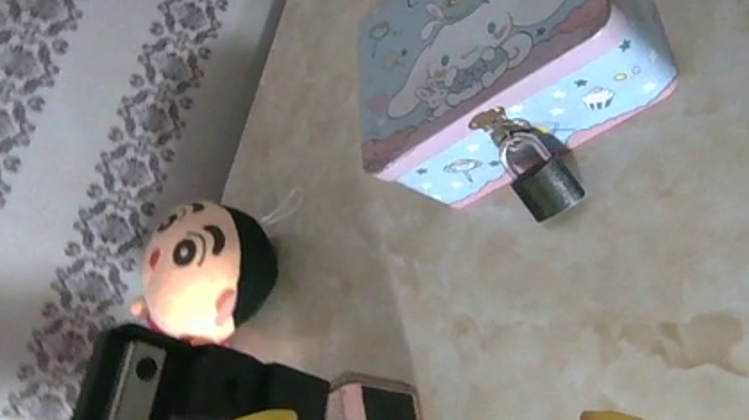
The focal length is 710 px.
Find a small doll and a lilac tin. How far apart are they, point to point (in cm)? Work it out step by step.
Small doll: at (210, 270), depth: about 52.1 cm
Lilac tin: at (535, 22), depth: about 35.8 cm
Offset in the image plane: about 26.3 cm
Depth offset = 52.1 - 35.8 = 16.3 cm
Straight-line distance = sqrt(offset in the image plane^2 + depth offset^2) = sqrt(26.3^2 + 16.3^2) = 30.9 cm
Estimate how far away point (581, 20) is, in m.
0.34
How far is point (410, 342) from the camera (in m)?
0.45
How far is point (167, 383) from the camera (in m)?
0.18
